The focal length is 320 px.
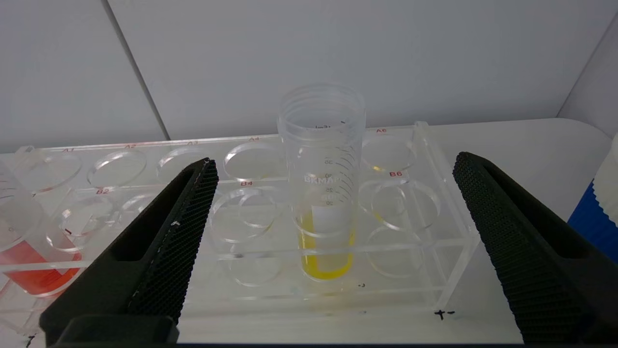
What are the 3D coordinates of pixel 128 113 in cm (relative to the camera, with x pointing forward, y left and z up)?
(29.5, 17.2, 6.1)

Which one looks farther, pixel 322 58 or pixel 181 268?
pixel 322 58

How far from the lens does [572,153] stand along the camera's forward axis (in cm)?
26.5

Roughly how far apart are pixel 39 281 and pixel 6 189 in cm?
4.9

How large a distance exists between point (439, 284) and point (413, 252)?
24 mm

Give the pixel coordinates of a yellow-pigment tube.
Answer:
(322, 193)

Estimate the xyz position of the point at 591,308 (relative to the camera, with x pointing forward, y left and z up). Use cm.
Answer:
(6.2, -5.6, -2.6)

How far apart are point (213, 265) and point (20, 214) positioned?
0.315 ft

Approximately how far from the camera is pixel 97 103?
0.29m

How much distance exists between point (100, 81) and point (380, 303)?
288mm

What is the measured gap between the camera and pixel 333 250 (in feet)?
0.43

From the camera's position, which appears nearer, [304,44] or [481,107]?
[304,44]

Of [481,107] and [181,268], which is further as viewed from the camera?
[481,107]

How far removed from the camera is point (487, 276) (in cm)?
18.8

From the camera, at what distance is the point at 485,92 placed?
29.8 centimetres

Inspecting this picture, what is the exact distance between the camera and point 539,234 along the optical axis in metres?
0.08

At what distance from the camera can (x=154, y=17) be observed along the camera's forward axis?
0.782 ft

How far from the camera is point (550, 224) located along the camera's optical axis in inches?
3.31
